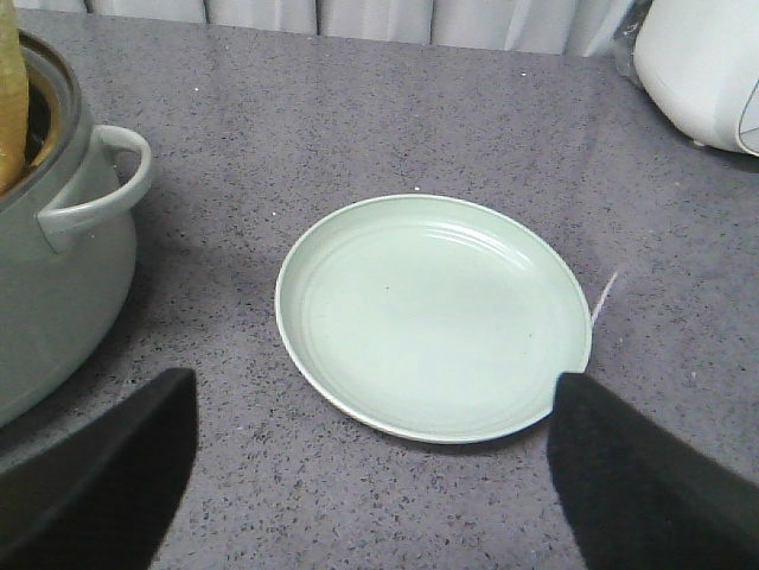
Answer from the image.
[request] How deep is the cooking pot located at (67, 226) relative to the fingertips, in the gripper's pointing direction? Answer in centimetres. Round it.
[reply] 16 cm.
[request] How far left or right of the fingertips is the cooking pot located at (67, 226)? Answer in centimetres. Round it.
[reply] Left by 14 cm.
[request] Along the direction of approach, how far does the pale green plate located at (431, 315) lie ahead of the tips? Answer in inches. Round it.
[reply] 10 in.
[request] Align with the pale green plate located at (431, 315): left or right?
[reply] Right.
